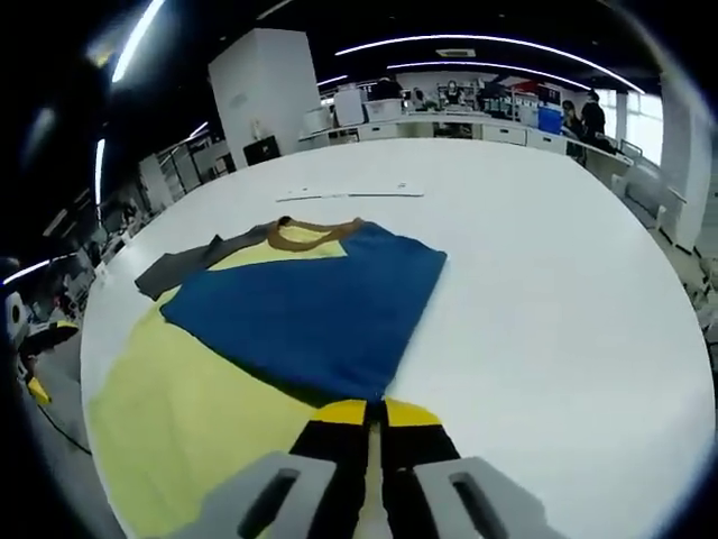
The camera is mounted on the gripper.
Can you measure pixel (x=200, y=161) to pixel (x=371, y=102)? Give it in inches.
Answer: 199.0
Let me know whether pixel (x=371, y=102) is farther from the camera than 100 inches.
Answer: No.
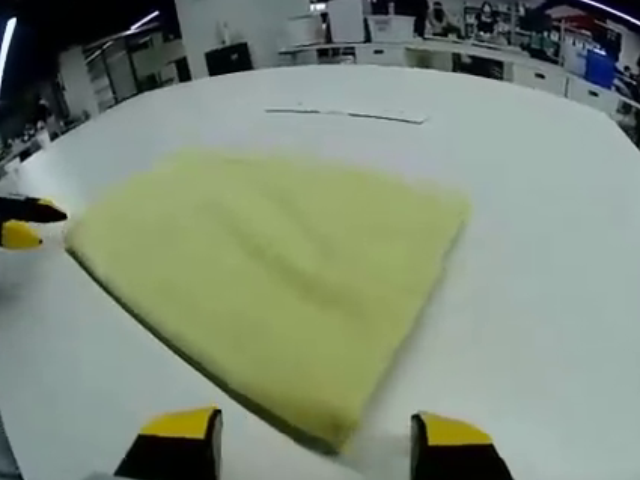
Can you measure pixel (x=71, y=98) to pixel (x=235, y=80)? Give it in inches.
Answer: 222.3
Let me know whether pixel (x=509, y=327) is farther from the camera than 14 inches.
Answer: No.
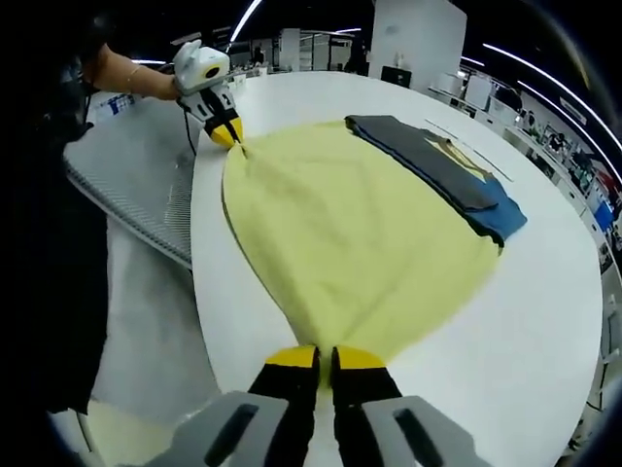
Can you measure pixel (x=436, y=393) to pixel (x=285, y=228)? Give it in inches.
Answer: 6.9
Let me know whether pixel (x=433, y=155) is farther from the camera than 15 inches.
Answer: No.
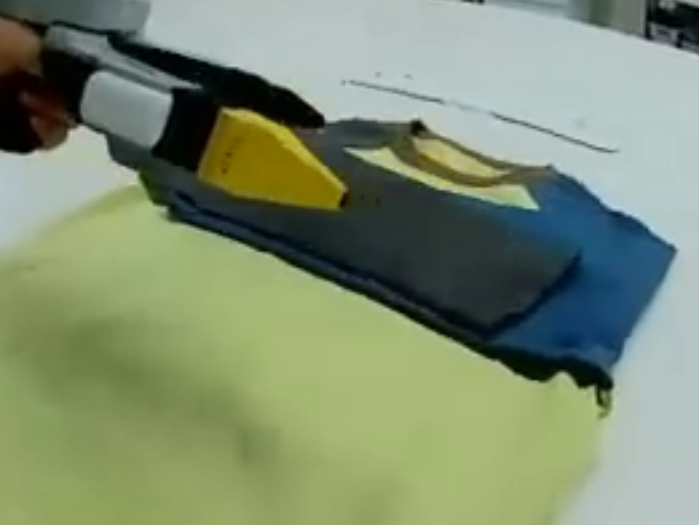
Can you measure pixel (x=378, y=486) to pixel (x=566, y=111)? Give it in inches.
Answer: 18.1
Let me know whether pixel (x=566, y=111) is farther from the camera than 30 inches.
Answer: No.
